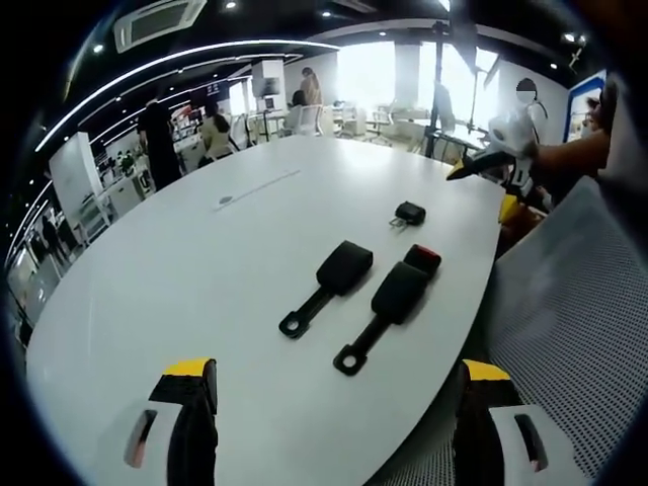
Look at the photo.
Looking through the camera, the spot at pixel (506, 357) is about 6.1 inches away.
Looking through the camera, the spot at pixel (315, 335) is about 9.1 inches away.
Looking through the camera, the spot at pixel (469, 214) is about 16.3 inches away.
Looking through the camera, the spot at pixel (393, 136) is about 137.7 inches away.
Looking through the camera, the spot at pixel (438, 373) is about 7.4 inches away.
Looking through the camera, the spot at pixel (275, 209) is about 16.8 inches away.
